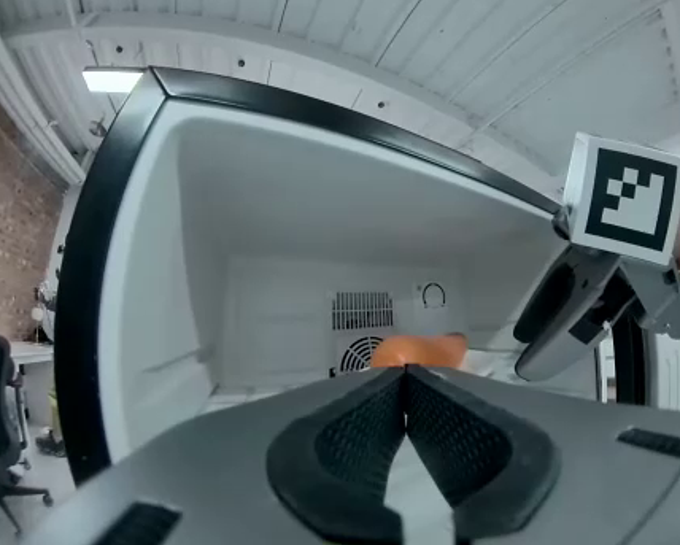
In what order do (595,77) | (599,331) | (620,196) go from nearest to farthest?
(620,196), (599,331), (595,77)

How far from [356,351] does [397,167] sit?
0.749 ft

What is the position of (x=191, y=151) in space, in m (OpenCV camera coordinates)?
(-0.073, -0.054, 0.102)

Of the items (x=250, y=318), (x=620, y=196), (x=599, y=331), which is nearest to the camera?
(x=620, y=196)

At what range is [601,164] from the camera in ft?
0.223

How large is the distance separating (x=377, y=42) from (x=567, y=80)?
5.271 ft

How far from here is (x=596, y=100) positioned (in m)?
1.054

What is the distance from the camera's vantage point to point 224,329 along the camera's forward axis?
0.253 meters

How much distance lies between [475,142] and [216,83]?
7.954 feet

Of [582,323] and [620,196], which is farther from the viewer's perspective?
[582,323]

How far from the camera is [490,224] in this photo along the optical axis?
19.6 cm

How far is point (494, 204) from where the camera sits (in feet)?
0.523

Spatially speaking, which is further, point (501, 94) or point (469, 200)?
point (501, 94)

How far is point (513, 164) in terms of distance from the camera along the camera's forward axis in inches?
80.00

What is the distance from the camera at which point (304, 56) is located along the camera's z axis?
1.180 m

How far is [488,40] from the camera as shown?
986 mm

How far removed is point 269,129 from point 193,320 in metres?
0.128

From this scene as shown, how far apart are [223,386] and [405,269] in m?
0.271

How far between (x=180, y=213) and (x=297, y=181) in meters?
0.066

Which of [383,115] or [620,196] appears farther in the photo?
[383,115]

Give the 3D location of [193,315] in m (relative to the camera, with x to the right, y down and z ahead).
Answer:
(-0.099, 0.029, 0.157)

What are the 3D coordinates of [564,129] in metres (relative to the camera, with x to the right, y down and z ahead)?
(2.250, -1.496, 1.518)

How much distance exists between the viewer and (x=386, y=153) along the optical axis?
4.77 inches
